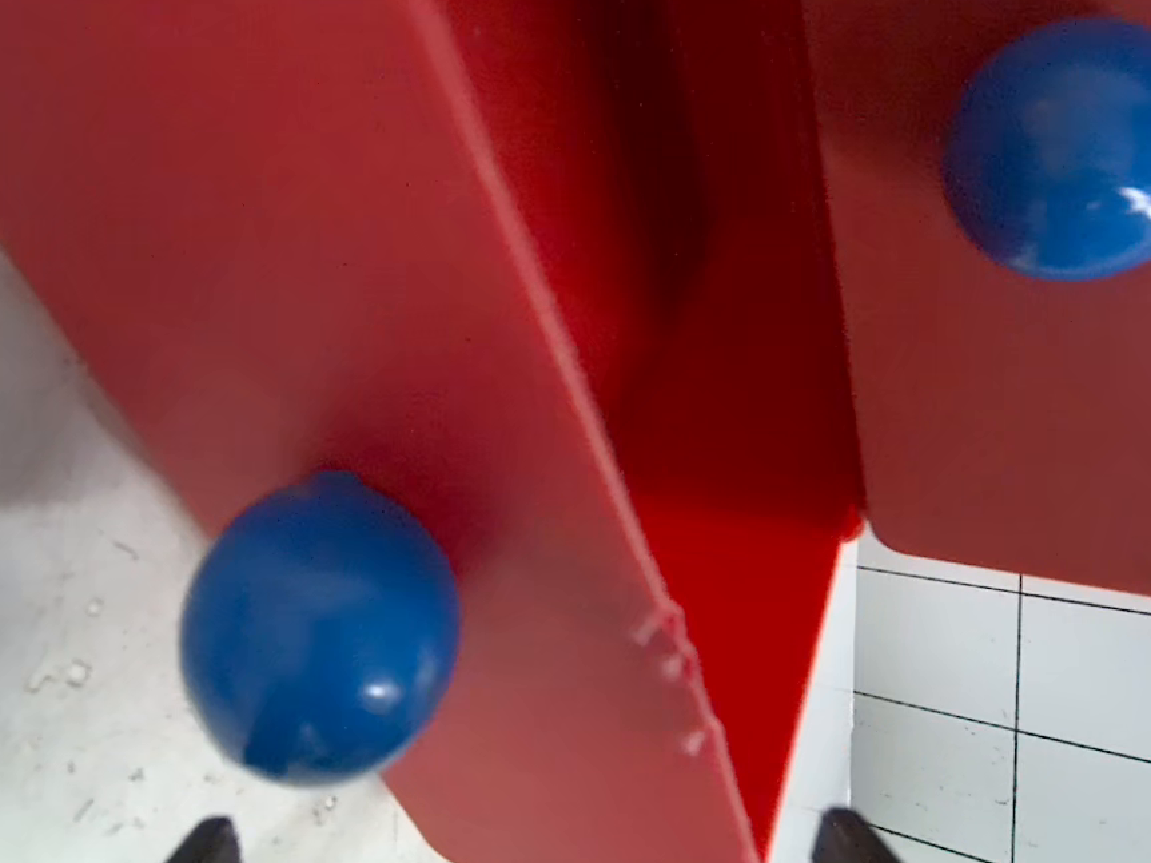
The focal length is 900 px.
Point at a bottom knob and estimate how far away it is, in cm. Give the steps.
Position in the image: (321, 631)
Opposite edges: (204, 560), (436, 711)
Span in the image = √((436 − 204)² + (711 − 560)²) = 277 px
Physical span ≈ 2.9 cm
Depth = focal length × physical span / span in the image = 900 × 2.9 / 277 = 9.4 cm
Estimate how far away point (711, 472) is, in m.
0.223
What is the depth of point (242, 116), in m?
0.074
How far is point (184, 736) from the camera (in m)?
0.137
